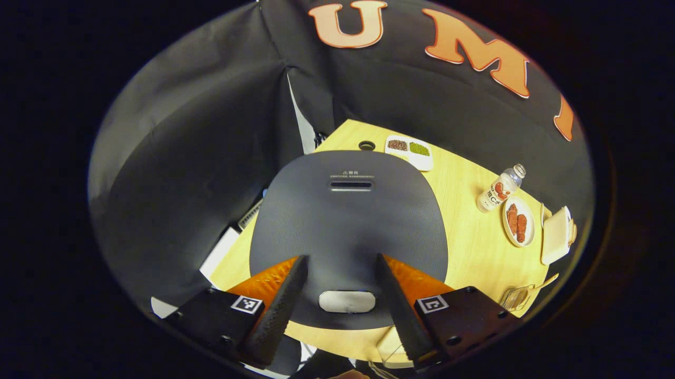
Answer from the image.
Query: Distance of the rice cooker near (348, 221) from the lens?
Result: 162 mm
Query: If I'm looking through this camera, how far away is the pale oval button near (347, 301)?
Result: 113 mm
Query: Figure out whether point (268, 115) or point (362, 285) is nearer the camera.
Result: point (362, 285)
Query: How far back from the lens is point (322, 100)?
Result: 793 mm
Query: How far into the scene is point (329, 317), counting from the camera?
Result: 104 mm
